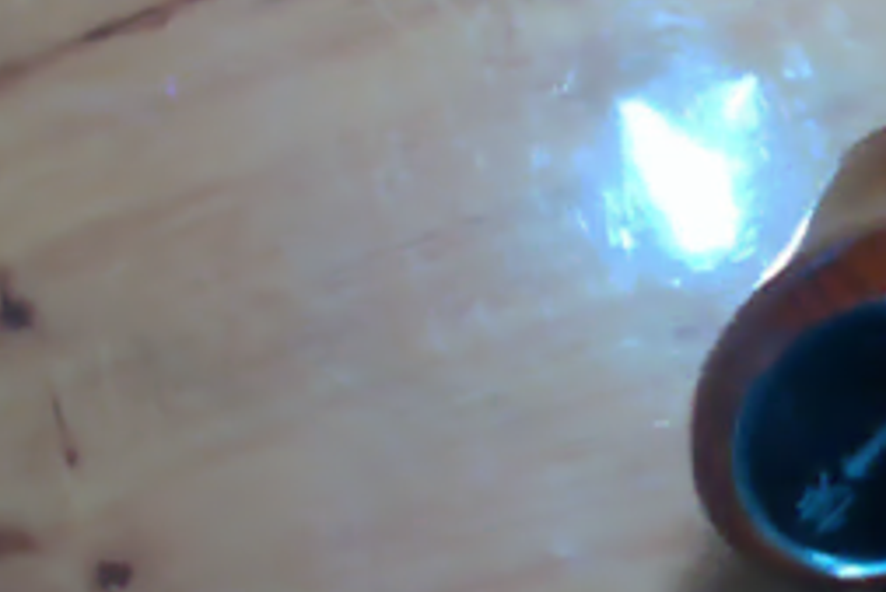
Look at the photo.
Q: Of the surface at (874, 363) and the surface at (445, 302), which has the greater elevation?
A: the surface at (874, 363)
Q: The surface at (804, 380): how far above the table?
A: 22.2 centimeters
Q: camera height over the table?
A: 41.2 centimeters
